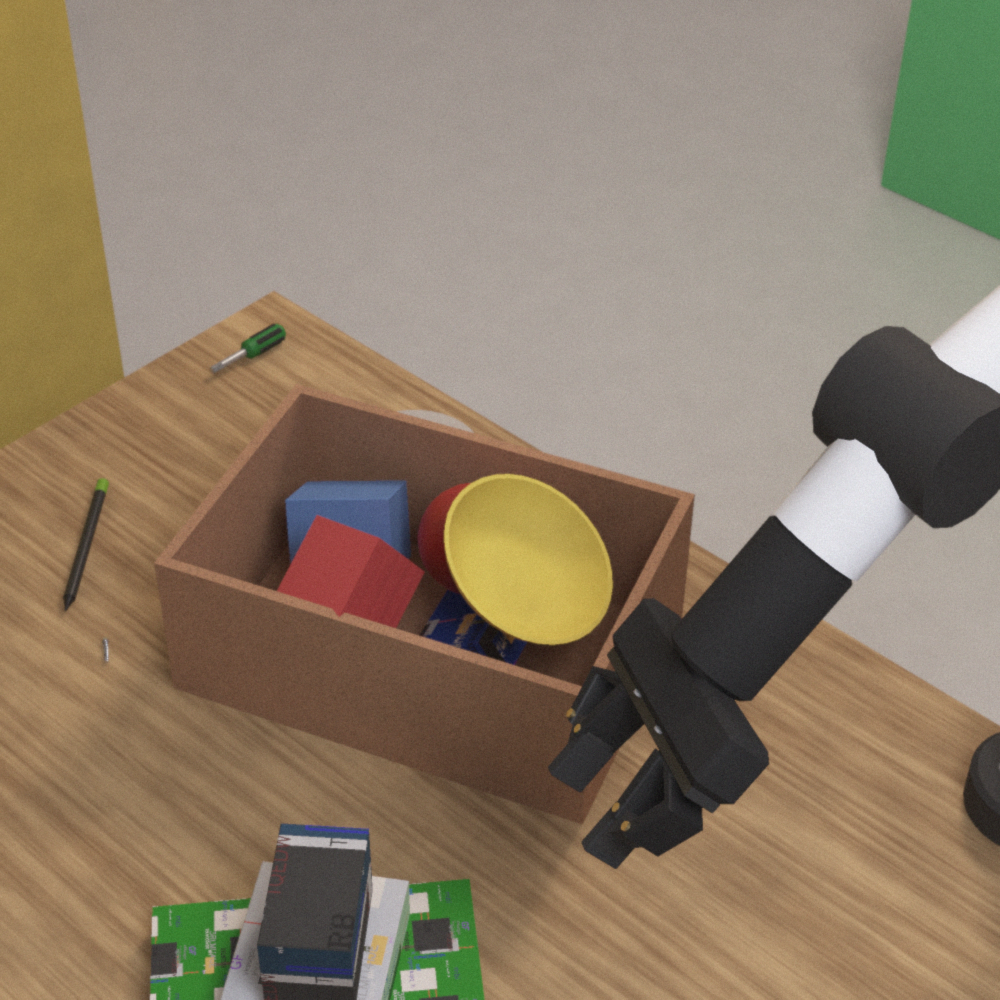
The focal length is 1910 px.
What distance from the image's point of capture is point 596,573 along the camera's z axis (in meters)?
1.265

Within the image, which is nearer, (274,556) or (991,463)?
(991,463)

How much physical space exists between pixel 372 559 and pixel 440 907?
0.220 metres

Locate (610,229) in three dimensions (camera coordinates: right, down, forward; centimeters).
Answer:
(16.6, -40.6, 287.5)

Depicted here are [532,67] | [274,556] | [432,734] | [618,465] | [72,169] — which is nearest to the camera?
[432,734]

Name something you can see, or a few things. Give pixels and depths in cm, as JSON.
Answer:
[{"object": "cube", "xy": [351, 573], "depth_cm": 120.8}, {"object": "bowl", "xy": [527, 559], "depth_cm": 126.5}]

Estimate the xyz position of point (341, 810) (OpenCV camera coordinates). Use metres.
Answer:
(-0.102, 0.201, 1.236)

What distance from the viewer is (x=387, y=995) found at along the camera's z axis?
43.00 inches

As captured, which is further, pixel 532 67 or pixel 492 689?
pixel 532 67

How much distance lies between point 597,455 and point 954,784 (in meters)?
1.270

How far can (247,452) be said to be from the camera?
4.310 ft

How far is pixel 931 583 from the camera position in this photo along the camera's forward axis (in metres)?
2.321

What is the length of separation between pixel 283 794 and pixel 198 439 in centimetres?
36.8

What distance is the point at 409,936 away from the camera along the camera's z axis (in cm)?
113.9

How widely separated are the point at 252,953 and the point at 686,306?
1776 mm

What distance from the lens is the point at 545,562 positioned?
4.171ft

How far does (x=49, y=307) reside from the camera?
1.835 m

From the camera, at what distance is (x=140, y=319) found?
2.700 meters
